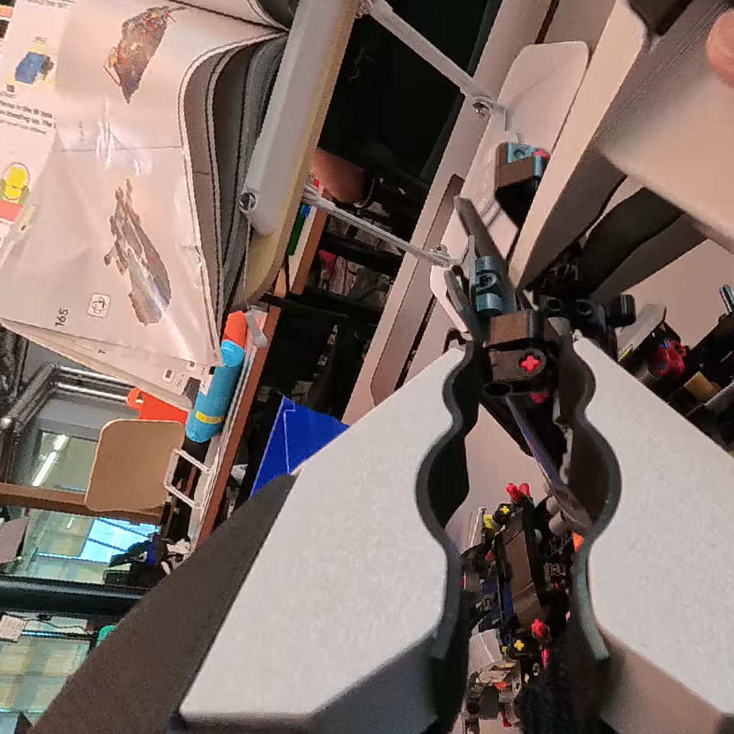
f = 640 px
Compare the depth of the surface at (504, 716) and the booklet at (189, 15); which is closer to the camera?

surface at (504, 716)

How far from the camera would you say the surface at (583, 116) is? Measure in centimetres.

13.0

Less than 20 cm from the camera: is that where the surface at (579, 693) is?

yes

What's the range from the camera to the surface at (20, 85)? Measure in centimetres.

60.1

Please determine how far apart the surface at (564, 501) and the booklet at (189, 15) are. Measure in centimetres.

43.1

